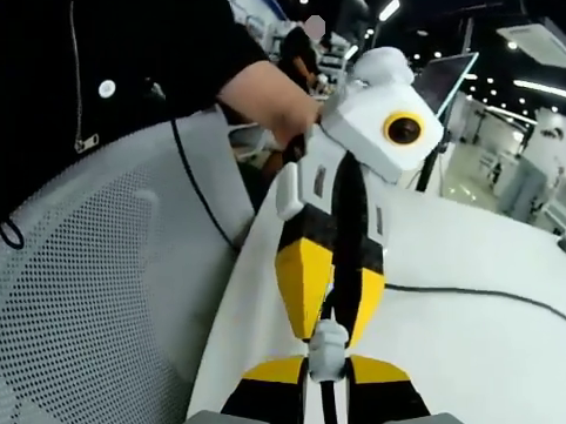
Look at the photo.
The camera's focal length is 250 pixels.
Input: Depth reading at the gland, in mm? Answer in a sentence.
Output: It's 107 mm away.
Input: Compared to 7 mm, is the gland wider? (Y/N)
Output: Y
